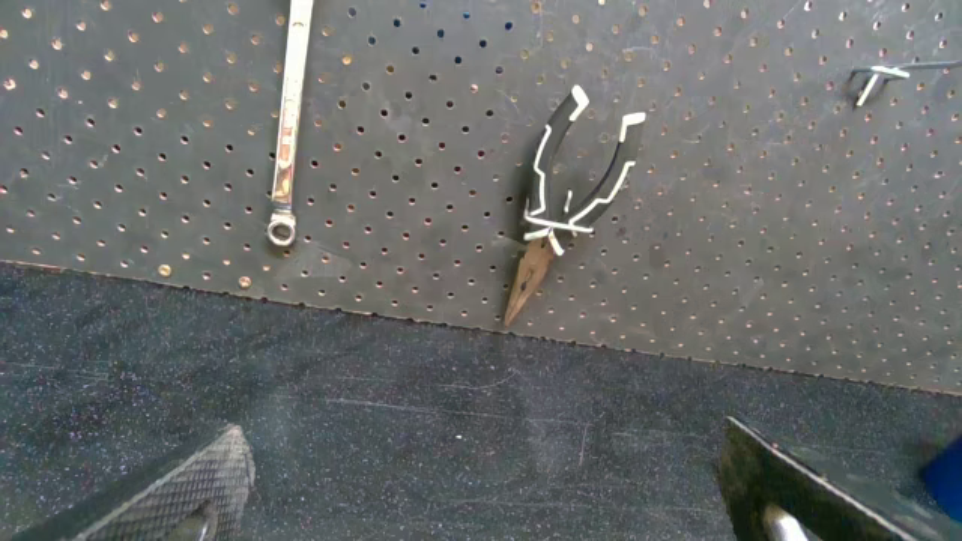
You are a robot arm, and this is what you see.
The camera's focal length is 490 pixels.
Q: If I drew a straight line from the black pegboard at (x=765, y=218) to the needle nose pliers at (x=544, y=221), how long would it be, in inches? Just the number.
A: 6.8
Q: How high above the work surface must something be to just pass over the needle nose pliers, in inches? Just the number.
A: 6.5
